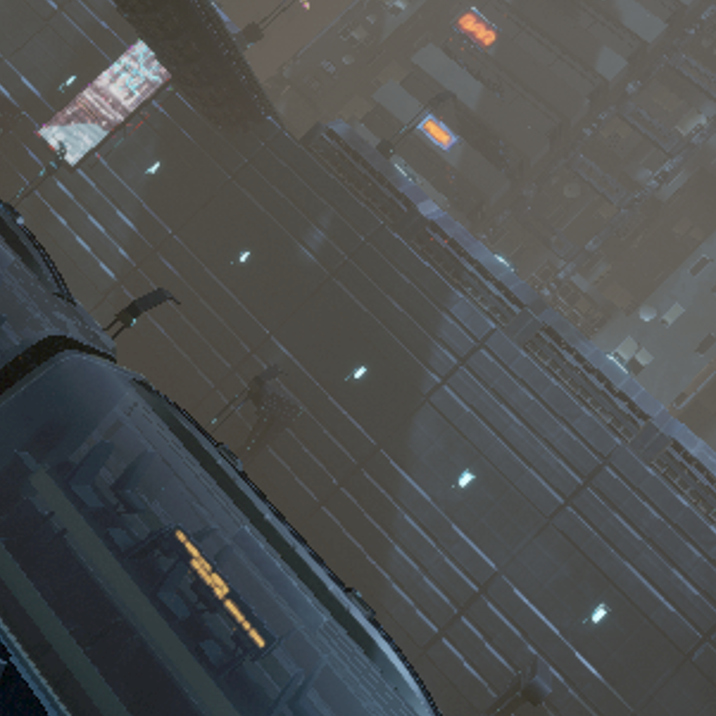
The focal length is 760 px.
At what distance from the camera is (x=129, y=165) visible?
106ft

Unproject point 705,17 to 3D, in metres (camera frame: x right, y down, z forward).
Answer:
(18.84, -18.40, 38.97)

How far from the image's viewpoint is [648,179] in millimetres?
37736

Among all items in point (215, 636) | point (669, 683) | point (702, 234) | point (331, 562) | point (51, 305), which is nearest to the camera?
point (215, 636)

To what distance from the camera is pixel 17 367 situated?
11.2 m

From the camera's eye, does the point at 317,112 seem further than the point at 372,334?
Yes

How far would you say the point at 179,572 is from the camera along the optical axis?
10.3 meters

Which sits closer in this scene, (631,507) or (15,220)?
(15,220)

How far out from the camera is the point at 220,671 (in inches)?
379

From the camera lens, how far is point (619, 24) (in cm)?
3932

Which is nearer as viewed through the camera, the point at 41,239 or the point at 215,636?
the point at 215,636

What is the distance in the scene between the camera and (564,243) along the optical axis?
3852 cm

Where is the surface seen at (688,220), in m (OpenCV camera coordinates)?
(19.86, -8.26, 43.44)

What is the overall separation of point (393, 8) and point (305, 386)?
2716cm

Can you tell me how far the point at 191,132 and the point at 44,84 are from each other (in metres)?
7.51

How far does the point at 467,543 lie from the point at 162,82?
73.7 feet

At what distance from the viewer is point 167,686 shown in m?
11.8

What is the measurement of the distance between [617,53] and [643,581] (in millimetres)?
28370

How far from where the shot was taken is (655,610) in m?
23.8

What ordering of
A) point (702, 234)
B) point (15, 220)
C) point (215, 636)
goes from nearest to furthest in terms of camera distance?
point (215, 636), point (15, 220), point (702, 234)

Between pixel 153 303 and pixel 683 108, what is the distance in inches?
1385

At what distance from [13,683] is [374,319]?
80.1ft

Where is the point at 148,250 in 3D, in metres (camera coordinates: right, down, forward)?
(-8.05, -4.24, 30.98)
